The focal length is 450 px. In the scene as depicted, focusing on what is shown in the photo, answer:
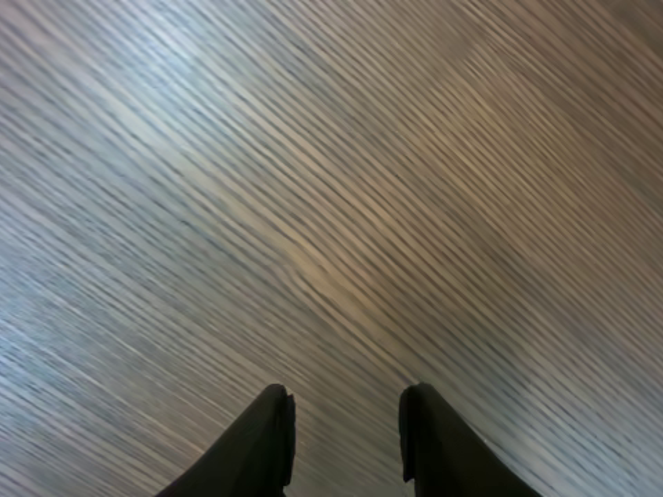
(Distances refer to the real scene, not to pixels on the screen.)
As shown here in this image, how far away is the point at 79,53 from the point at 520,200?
0.466 feet

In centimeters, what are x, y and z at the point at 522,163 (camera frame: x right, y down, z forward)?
(6.3, -2.8, 14.4)

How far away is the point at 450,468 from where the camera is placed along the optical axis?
0.201ft

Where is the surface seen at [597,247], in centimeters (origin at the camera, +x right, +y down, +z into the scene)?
(9.1, 0.0, 14.8)

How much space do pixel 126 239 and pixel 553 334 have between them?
14.1cm

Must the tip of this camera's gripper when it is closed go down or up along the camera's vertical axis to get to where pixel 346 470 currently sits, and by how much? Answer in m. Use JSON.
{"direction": "down", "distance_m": 0.039}

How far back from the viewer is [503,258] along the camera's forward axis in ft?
0.48

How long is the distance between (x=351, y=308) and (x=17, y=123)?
112 millimetres

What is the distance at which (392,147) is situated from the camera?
0.14m

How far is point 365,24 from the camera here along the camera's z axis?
138 millimetres

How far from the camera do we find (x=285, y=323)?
0.14 metres

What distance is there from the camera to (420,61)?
5.52 inches

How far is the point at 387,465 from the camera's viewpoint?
147 mm

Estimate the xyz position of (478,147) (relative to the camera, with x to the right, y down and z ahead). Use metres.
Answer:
(0.048, -0.033, 0.143)

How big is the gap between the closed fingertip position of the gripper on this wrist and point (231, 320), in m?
0.06

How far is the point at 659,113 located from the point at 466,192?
7.5 centimetres

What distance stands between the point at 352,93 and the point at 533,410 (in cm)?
12.2

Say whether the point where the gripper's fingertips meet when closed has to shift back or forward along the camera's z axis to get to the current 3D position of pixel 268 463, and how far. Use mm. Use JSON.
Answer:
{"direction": "back", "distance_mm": 20}

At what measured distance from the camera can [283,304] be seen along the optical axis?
0.14 metres

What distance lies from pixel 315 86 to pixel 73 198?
3.12 inches

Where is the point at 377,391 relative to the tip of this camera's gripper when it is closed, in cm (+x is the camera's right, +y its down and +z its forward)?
(1.1, 1.3, 5.0)

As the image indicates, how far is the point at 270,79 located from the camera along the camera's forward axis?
0.451 feet
